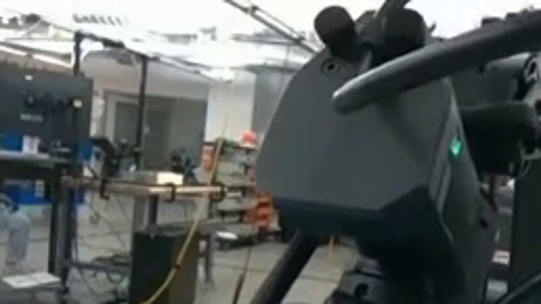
Prompt: So how far is the point at <282, 61> from the point at <196, 147> (meters)? No need to be exact.
Response: They're about 1.0 metres apart.

Prompt: Report the depth value at the point at <158, 101>. (Unit: meters) No need to be exact.
Response: Roughly 5.8 metres from the viewpoint.

Prompt: The point at <191, 61> is how far from the camera (meters)? No need to be exact.
Response: I'd estimate 5.9 metres.

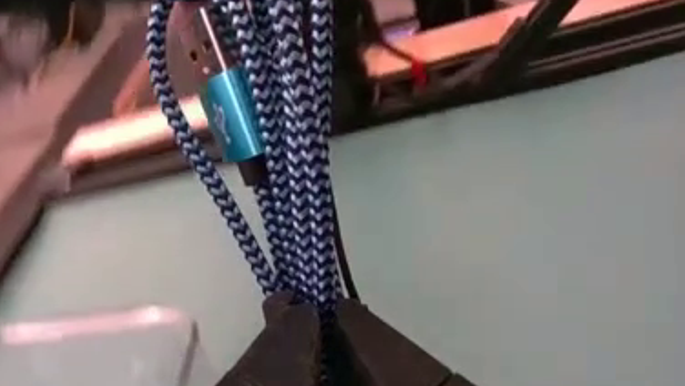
Prompt: So how far is the point at <221, 263> from the point at <676, 57> (meters)? No need to be exact.
Response: They're about 0.4 metres apart.

Prompt: Report the depth value at the point at <600, 244>. (Unit: meters) No need to be exact.
Response: Roughly 0.4 metres from the viewpoint.

Prompt: The point at <627, 294> is how far from the camera (meters)? No need to be exact.
Response: I'd estimate 0.4 metres.

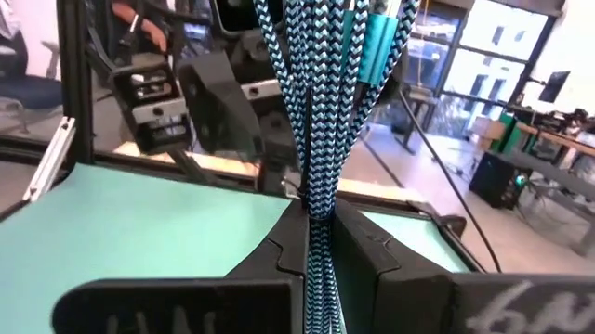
Prompt: So how far is the point at <230, 211> from the point at <538, 262> (meters)? No need to be exact.
Response: They're about 2.6 metres apart.

Prompt: Report the depth value at the point at <492, 184>. (Unit: meters) No need to be exact.
Response: Roughly 3.0 metres from the viewpoint.

Prompt: The point at <16, 98> is how far from the camera (meters)? No need to be exact.
Response: I'd estimate 1.8 metres.

